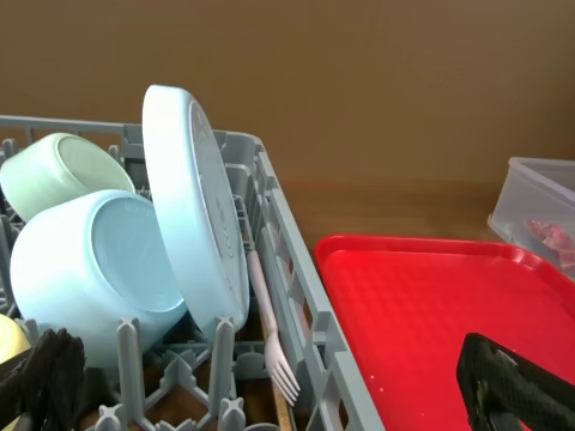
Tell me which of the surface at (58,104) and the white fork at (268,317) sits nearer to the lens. That's the white fork at (268,317).
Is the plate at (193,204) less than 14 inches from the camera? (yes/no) Yes
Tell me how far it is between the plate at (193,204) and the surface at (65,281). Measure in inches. That's roughly 3.3 inches.
